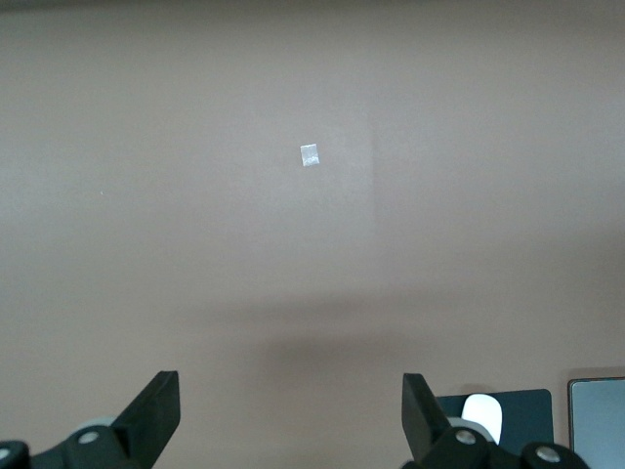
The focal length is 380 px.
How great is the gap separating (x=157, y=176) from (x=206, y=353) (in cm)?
28.1

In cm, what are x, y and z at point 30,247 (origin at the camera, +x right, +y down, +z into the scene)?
(-44.5, 1.4, 58.5)

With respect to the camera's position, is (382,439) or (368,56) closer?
(368,56)

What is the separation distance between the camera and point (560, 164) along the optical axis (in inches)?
21.42

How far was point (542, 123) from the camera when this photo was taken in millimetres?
541

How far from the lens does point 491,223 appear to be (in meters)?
0.554

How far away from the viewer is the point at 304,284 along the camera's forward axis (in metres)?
0.572

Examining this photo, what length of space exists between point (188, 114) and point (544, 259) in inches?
22.38

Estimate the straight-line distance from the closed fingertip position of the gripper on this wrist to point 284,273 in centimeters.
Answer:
40.9

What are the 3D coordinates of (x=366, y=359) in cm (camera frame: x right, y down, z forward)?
(7.8, 18.3, 57.6)

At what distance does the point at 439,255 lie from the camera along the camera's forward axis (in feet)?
1.840

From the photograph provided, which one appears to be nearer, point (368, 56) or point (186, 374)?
point (368, 56)

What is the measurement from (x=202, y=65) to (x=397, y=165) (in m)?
0.323

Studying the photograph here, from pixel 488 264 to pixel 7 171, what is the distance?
0.746 meters

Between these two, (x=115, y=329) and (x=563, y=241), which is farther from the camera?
(x=115, y=329)

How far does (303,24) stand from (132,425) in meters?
0.566

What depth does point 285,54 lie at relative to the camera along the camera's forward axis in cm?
54.9

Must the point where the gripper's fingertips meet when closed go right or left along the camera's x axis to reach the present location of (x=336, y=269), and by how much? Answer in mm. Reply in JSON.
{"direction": "right", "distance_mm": 42}

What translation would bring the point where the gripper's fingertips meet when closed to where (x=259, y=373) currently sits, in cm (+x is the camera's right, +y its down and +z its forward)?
(-7.7, 14.7, 42.0)

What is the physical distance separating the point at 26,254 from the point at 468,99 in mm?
710

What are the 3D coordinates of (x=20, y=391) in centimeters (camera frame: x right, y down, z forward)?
(-47.4, 24.5, 60.3)

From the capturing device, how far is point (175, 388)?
0.146m

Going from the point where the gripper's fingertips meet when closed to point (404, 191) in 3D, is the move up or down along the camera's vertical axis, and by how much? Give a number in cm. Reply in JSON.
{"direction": "up", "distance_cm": 13.1}

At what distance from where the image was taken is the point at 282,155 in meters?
0.560

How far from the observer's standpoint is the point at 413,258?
0.563 m
